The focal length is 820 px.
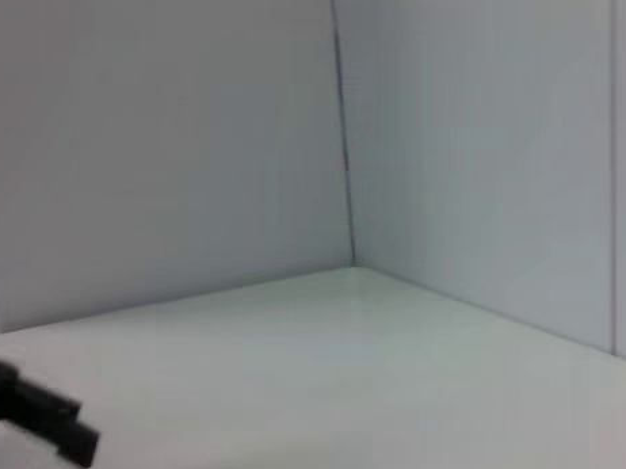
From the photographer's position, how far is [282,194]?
0.919m

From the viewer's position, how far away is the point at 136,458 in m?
0.516

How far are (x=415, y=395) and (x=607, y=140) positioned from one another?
9.04 inches

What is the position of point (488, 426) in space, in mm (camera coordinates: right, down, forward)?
(112, 122, 520)

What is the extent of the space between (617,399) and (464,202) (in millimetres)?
264

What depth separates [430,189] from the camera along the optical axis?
2.652 ft

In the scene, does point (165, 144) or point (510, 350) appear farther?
point (165, 144)

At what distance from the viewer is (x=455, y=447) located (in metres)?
0.496

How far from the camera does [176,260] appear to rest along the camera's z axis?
88.0 cm

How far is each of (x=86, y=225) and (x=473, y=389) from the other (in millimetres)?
445

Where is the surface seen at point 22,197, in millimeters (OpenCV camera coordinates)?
(-282, -36, 813)

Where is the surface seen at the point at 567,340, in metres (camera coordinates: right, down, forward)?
(0.207, 0.087, 0.665)

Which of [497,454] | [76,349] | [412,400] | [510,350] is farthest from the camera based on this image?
[76,349]

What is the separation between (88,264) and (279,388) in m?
0.323

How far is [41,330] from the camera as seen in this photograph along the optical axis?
80.5 centimetres

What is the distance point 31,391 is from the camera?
0.408m

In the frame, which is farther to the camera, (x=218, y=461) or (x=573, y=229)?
(x=573, y=229)

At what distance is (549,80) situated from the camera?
0.632 meters

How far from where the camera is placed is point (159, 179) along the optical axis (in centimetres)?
85.9

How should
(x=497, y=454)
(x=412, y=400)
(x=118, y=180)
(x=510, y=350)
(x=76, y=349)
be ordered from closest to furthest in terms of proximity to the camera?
(x=497, y=454), (x=412, y=400), (x=510, y=350), (x=76, y=349), (x=118, y=180)

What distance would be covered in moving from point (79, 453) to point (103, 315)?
0.443 m

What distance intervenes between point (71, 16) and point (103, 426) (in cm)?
42.3

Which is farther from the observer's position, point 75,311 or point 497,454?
point 75,311
